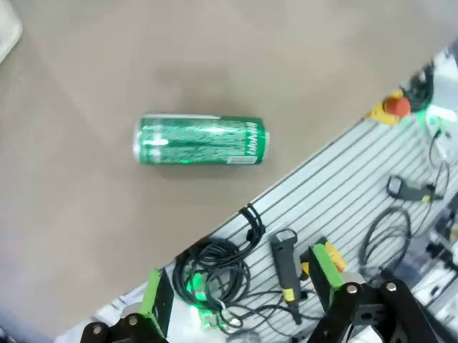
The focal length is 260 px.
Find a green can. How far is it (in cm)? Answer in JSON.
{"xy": [166, 138], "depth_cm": 23.1}
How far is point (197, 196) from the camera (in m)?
0.305
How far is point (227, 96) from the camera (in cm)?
27.6
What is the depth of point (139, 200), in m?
0.289
